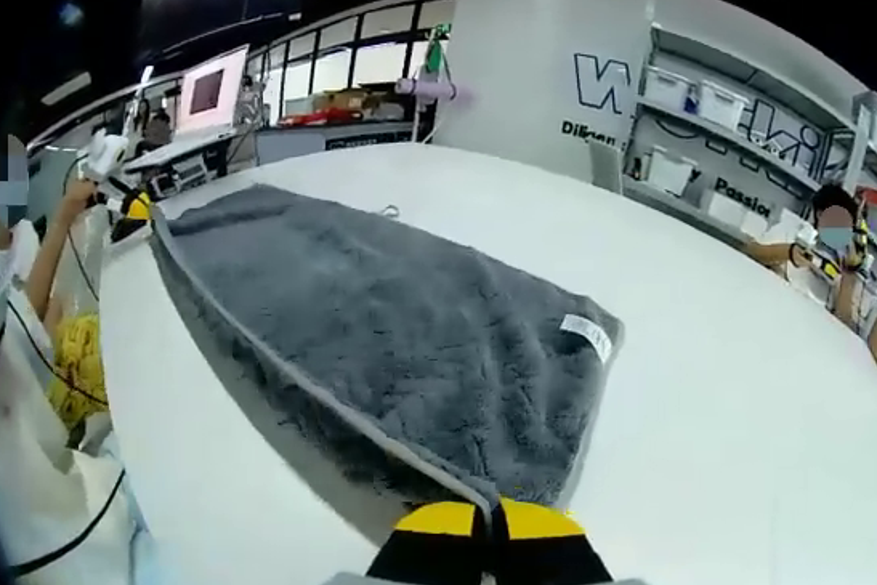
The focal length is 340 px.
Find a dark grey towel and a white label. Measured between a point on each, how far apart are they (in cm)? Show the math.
Dark grey towel: at (380, 342), depth ≈ 20.6 cm
White label: at (587, 329), depth ≈ 25.3 cm
Offset across the image ≈ 14.5 cm
Depth offset = 25.3 - 20.6 = 4.7 cm
Distance = sqrt(offset across the image^2 + depth offset^2) = sqrt(14.5^2 + 4.7^2) = 15.2 cm
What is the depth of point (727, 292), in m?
0.476
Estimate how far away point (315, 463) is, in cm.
15.3
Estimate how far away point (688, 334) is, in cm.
33.0
